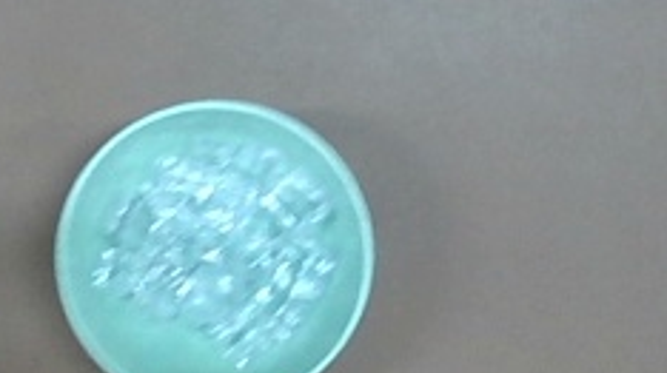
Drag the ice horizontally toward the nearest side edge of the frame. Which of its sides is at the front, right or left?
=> left
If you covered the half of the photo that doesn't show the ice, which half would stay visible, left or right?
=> left
